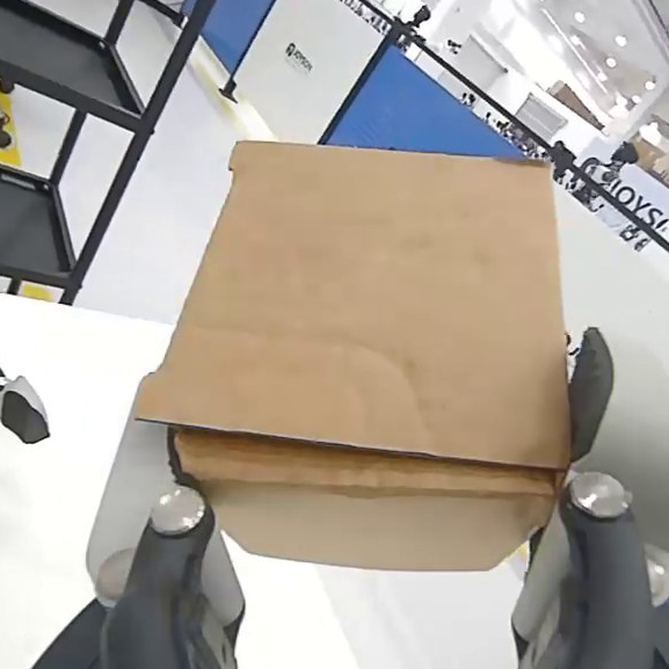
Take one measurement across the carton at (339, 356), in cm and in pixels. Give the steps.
Physical span ≈ 7.4 cm
Edges: (169, 343), (566, 374)
Span in the image = √((566 − 169)² + (374 − 343)²) = 398 px
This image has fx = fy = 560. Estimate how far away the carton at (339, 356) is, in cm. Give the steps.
Depth = focal length × physical span ÷ span in the image = 560 × 7.4 ÷ 398 = 10.4 cm
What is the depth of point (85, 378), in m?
0.645
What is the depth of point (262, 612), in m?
0.567
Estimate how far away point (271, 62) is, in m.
3.498
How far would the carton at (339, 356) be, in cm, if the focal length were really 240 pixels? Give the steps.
Depth = focal length × physical span ÷ span in the image = 240 × 7.4 ÷ 398 = 4.5 cm
